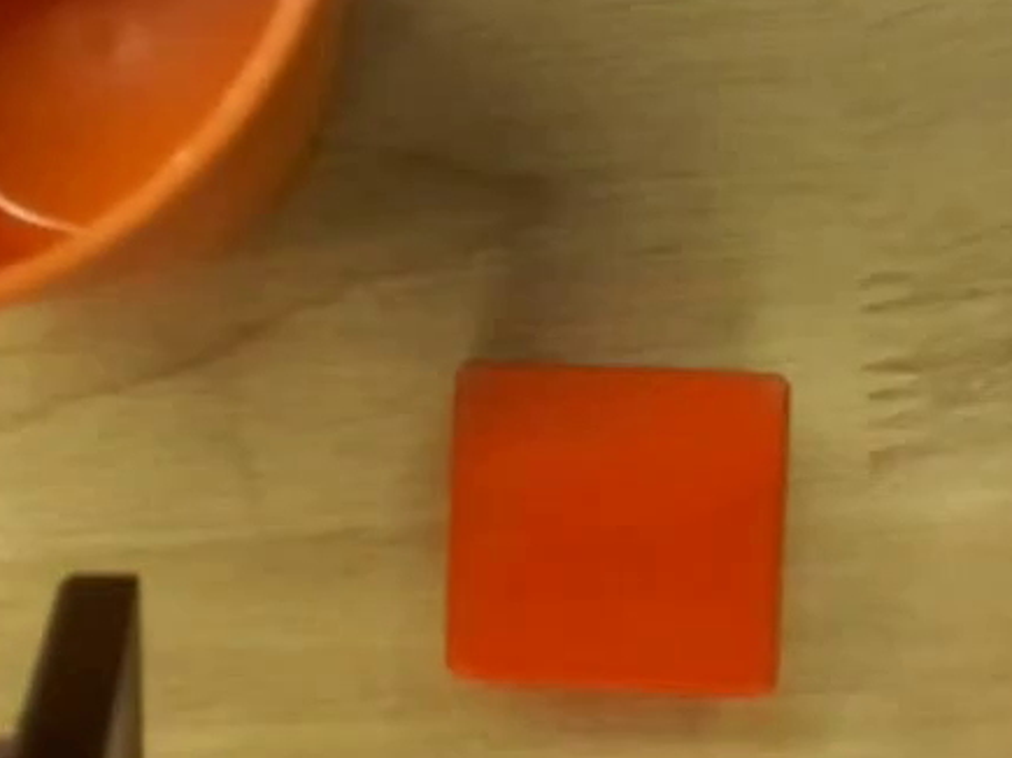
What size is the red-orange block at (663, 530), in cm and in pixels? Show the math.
Actual span ≈ 3.3 cm
Opposite edges: (449, 523), (781, 535)
Span in the image = √((781 − 449)² + (535 − 523)²) = 332 px
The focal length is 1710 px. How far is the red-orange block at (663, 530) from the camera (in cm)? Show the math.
Depth = focal length × actual span / span in the image = 1710 × 3.3 / 332 = 17.0 cm
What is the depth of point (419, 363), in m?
0.20
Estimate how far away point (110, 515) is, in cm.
20.6
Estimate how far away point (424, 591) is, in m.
0.20
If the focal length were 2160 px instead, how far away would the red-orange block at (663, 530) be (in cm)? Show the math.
Depth = focal length × actual span / span in the image = 2160 × 3.3 / 332 = 21.5 cm
